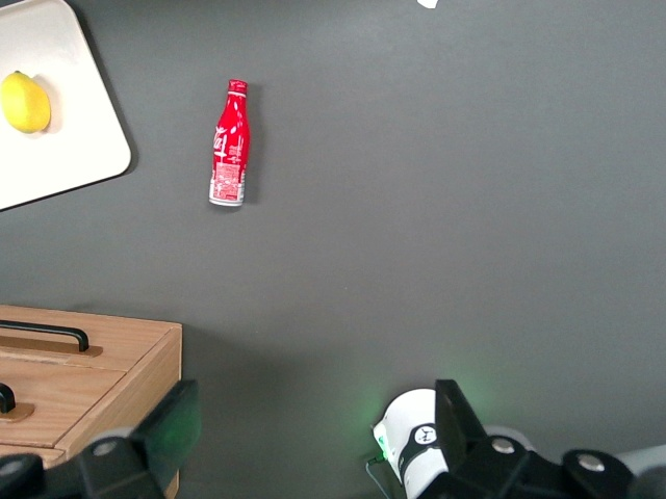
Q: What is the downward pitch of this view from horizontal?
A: 77 degrees
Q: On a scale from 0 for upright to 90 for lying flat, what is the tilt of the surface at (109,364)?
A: 3 degrees
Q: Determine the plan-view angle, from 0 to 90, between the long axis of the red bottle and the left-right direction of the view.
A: 80 degrees
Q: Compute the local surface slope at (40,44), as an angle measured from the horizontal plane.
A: 1 degree
